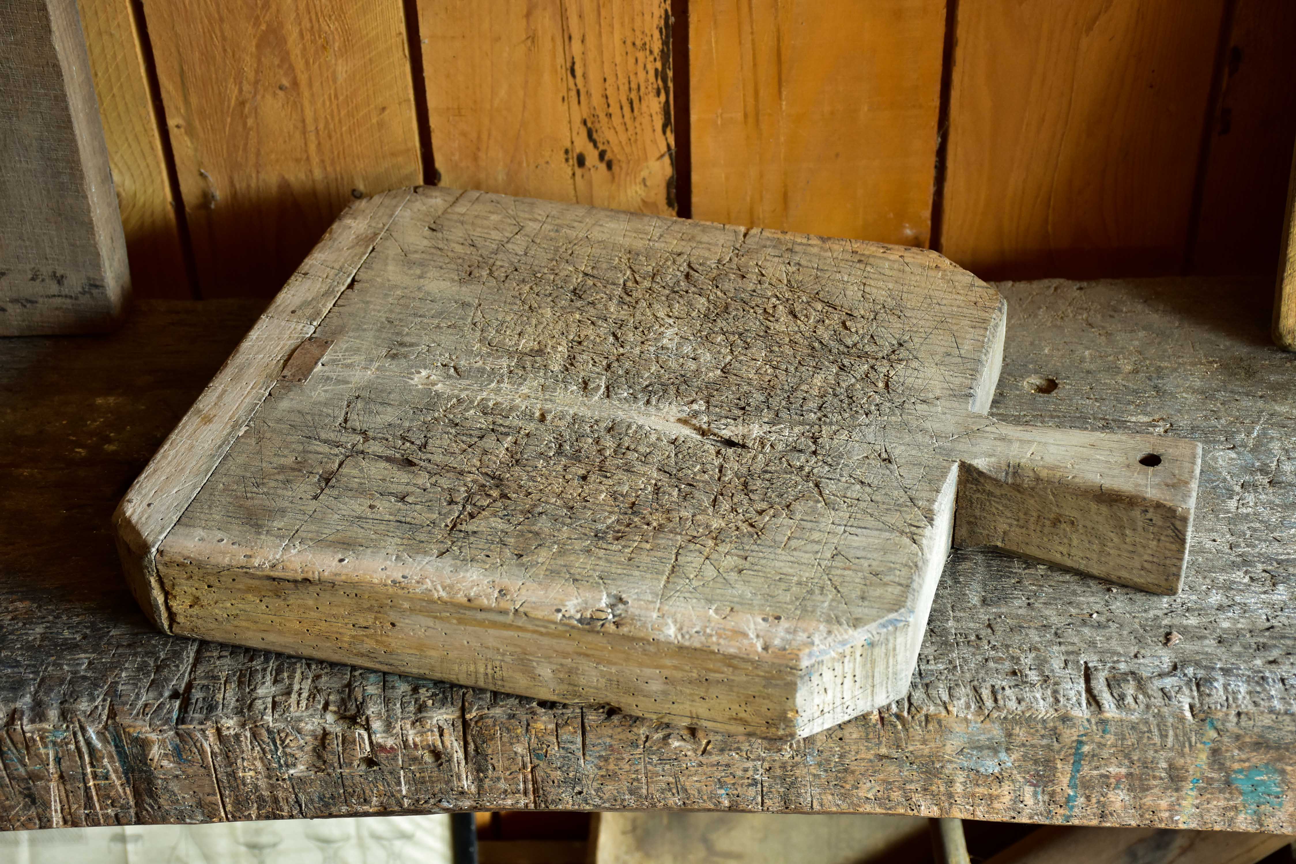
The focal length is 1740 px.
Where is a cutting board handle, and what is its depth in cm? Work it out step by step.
Pixel: (1078, 500)
Opposite edges: (959, 477), (1190, 521)
Apparent size = √((1190 - 959)² + (521 - 477)²) = 235 px
True size ≈ 10.0 cm
Distance from the camera = focal length · true size / apparent size = 1740 · 10.0 / 235 = 74.0 cm
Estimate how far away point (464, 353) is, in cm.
82.6
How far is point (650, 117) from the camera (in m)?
0.976
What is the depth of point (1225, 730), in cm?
70.1
